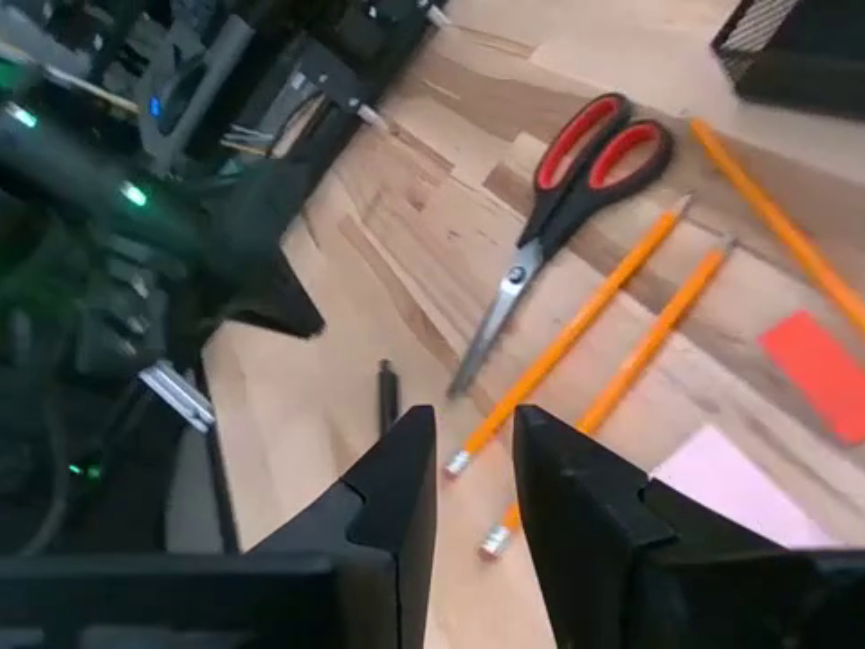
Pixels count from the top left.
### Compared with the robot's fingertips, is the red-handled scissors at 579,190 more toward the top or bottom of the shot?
Top

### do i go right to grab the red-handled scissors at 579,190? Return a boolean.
True

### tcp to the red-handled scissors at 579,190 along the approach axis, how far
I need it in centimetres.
23.1 centimetres

